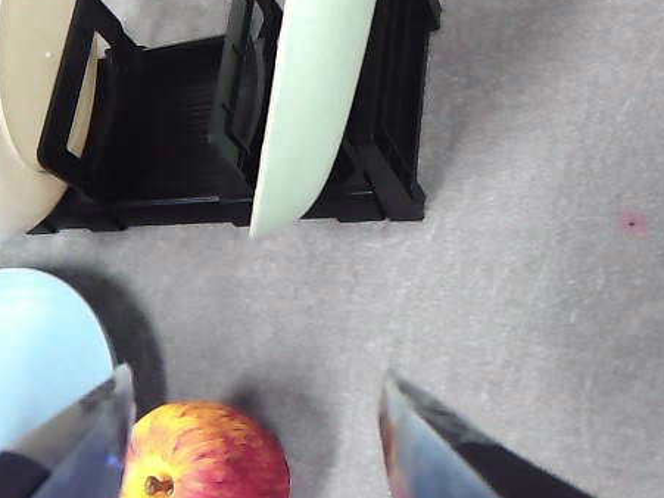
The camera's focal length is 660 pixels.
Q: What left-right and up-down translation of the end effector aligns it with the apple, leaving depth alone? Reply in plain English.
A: Translate 0.019 m to the left and 0.095 m down.
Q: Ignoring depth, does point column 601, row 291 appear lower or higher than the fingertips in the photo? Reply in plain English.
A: In the photo, point column 601, row 291 appears higher than the fingertips.
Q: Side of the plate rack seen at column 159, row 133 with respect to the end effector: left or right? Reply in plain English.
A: Should be left.
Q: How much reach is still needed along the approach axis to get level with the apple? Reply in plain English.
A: 0.082 m from the fingertips.
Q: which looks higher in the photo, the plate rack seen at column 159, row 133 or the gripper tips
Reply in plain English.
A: The plate rack seen at column 159, row 133 is higher in the photo.
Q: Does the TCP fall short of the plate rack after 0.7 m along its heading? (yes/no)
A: No.
